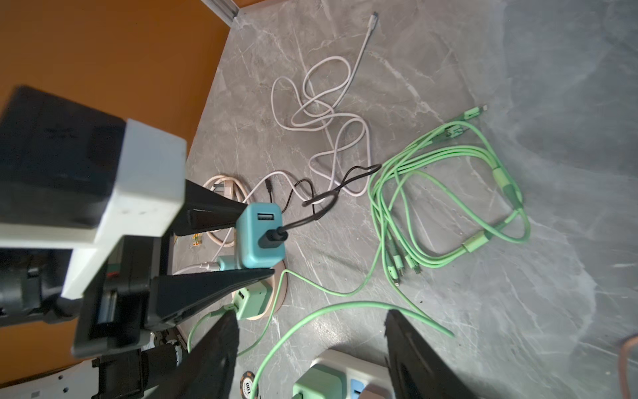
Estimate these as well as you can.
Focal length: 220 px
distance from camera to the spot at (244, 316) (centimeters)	29.5
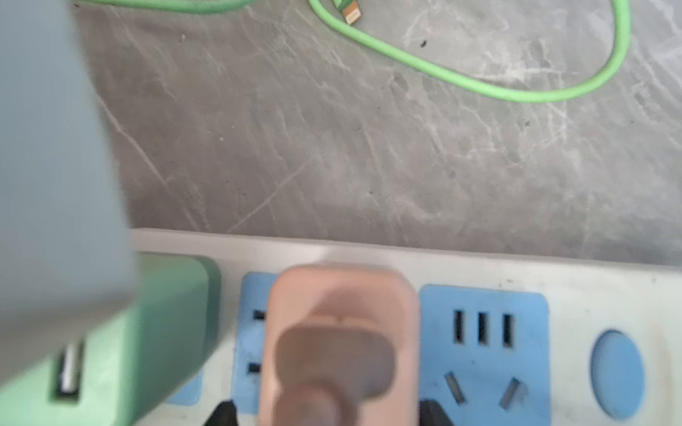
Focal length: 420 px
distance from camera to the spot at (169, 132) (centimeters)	15.1
